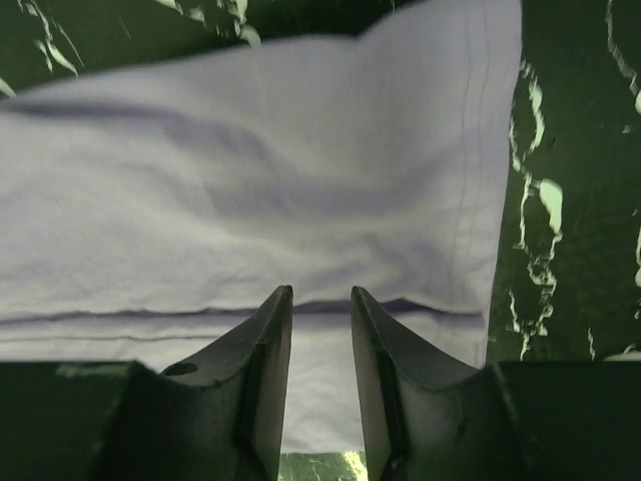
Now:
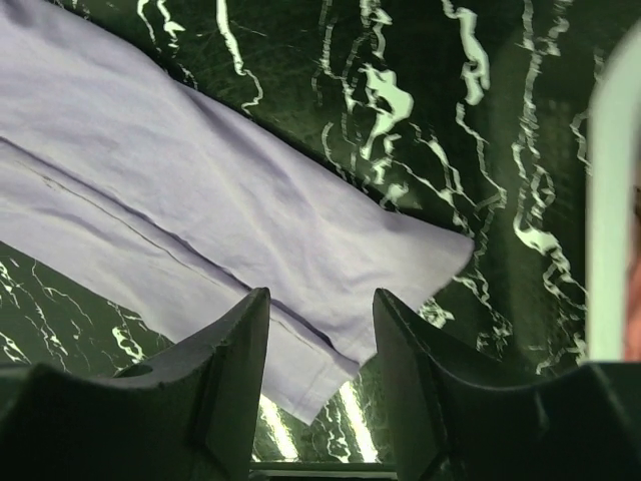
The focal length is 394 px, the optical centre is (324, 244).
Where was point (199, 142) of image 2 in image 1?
hidden
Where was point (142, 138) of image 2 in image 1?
hidden
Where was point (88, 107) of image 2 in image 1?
hidden
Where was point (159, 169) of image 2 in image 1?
hidden
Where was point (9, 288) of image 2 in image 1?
out of view
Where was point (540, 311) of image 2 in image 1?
out of view
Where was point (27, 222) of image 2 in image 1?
out of view
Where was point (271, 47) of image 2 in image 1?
hidden
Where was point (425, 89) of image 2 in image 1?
hidden
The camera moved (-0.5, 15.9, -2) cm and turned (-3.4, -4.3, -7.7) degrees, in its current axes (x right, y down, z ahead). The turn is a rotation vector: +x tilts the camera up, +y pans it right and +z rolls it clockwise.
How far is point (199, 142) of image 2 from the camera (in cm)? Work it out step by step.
Same point in image 1: hidden, so can't triangulate
Estimated depth ≈ 27.9 cm
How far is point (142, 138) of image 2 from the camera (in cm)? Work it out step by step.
Same point in image 1: hidden, so can't triangulate
Estimated depth ≈ 28.7 cm
